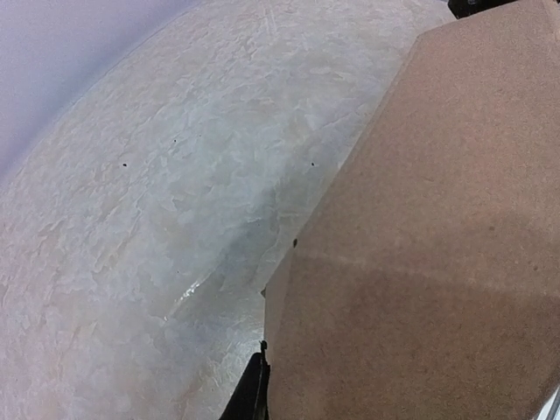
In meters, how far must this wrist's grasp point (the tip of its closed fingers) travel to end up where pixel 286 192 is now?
0.18

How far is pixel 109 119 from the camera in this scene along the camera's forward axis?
0.38 meters

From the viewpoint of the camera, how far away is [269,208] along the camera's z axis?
10.18 inches

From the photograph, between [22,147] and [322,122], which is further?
[22,147]

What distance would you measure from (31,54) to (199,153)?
384 millimetres

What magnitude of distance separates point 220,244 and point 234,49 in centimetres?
29.8

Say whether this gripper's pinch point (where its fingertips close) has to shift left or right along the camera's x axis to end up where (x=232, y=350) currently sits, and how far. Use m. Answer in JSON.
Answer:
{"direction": "left", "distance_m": 0.036}

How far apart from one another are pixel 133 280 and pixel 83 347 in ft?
0.28

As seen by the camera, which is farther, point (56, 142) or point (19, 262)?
point (56, 142)

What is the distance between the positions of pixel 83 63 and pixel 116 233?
1.260 ft

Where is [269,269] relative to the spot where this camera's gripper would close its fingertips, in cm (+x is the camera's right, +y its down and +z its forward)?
(-1.0, -0.6, 13.9)

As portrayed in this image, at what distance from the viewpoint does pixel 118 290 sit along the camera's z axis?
244 mm

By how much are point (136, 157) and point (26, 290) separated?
0.680ft

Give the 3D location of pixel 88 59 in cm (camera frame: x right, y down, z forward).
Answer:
(-35.0, -27.5, 44.2)

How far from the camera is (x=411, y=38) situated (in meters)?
0.35

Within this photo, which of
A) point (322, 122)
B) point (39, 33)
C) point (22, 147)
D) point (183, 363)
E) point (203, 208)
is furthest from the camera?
point (22, 147)

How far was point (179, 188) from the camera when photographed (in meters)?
0.29

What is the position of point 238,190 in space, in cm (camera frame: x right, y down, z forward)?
(-3.8, -1.8, 27.3)

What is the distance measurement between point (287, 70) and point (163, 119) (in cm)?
16.2

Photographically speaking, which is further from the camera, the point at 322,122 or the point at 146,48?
the point at 146,48

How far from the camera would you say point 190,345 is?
8.37 inches

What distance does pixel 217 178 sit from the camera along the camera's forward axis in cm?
28.4

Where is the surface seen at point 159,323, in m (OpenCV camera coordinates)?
(-0.097, 0.091, 0.225)

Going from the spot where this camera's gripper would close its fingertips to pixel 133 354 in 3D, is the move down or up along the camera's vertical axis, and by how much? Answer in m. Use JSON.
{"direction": "down", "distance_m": 0.067}

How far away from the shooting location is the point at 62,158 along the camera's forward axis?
359mm

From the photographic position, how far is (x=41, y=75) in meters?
0.38

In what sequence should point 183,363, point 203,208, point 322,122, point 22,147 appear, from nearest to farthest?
point 183,363, point 203,208, point 322,122, point 22,147
